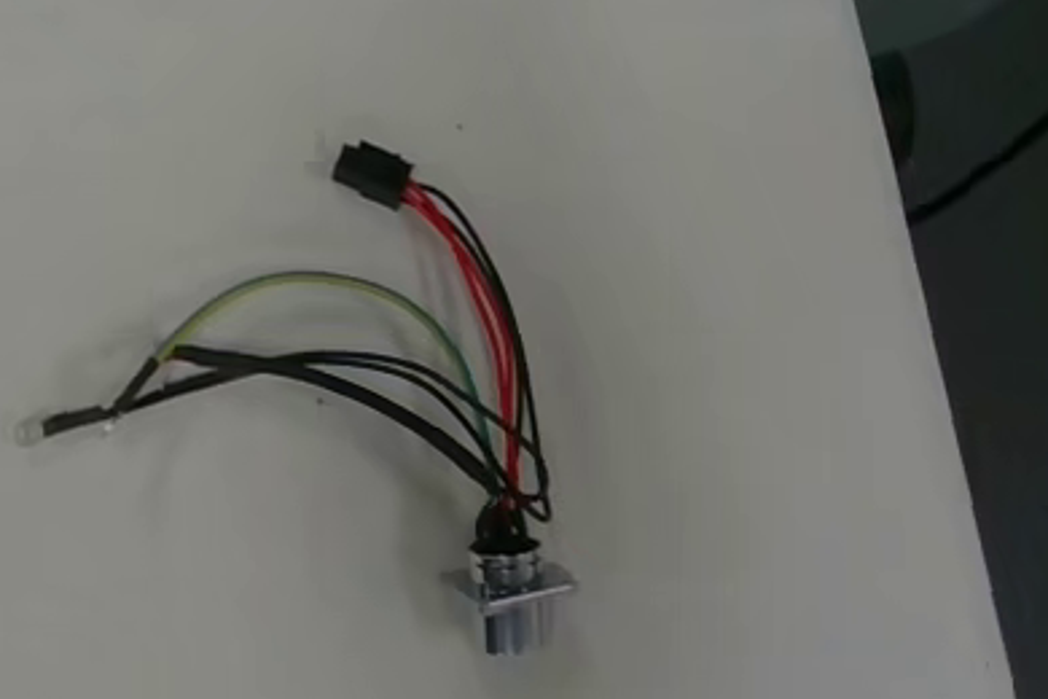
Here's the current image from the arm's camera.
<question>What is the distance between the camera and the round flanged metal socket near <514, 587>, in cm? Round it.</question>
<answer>Roughly 30 cm.</answer>
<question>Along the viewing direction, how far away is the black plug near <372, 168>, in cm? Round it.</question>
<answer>Depth: 35 cm.</answer>
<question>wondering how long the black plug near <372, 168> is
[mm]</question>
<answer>25 mm.</answer>
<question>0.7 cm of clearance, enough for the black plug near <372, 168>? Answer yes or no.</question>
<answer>No.</answer>
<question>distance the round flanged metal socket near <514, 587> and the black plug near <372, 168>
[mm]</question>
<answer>That's roughly 142 mm.</answer>
